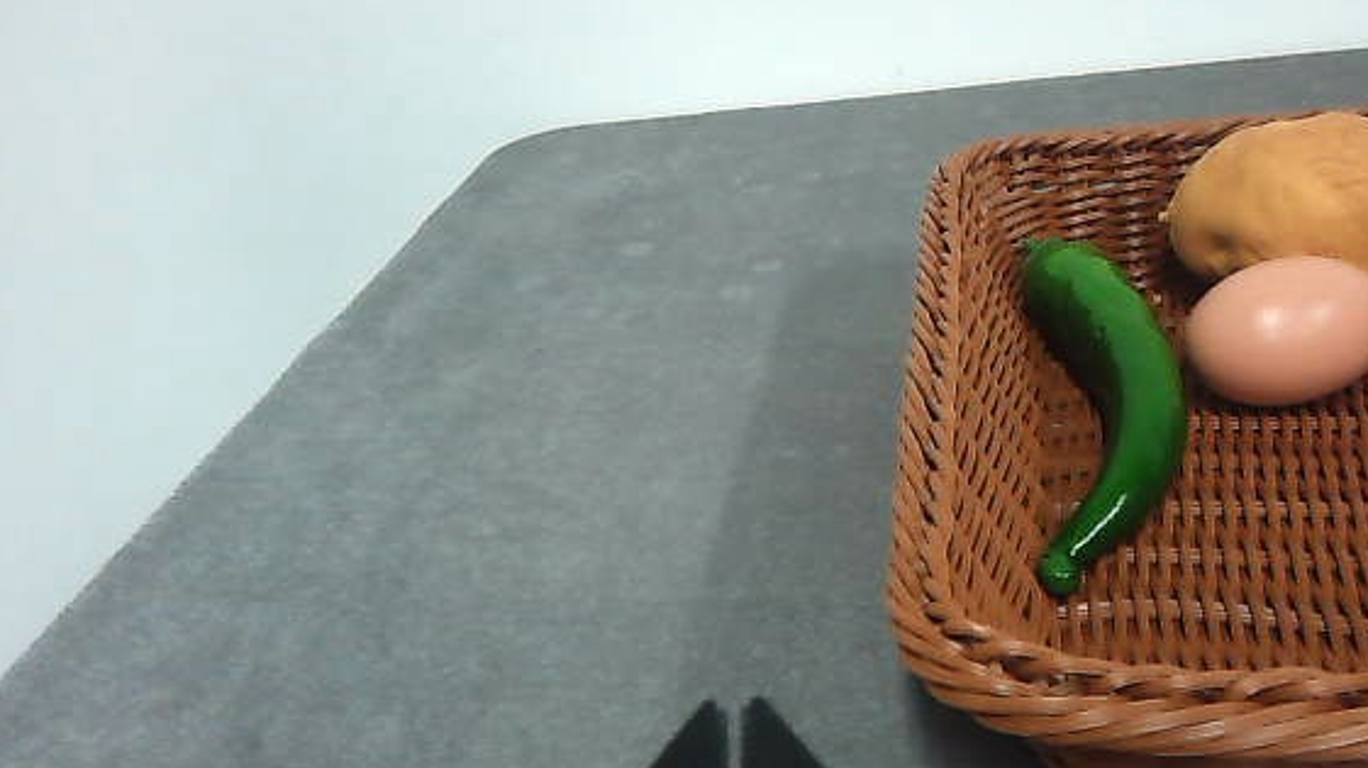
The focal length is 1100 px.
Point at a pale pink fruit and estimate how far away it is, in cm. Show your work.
Location: (1283, 325)
Endpoints: (1278, 262), (1302, 404)
Size in pixels = sqrt((1302 - 1278)^2 + (404 - 262)^2) = 144 px
Actual size: about 4.3 cm
Depth = focal length * actual size / size in pixels = 1100 * 4.3 / 144 = 32.8 cm
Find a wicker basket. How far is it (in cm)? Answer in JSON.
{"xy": [986, 640], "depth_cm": 20.4}
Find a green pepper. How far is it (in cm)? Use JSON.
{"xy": [1120, 403], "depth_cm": 31.4}
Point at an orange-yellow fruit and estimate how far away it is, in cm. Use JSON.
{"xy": [1332, 201], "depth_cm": 34.1}
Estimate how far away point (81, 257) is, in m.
0.824
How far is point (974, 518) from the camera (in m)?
0.256
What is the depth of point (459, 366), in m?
0.465
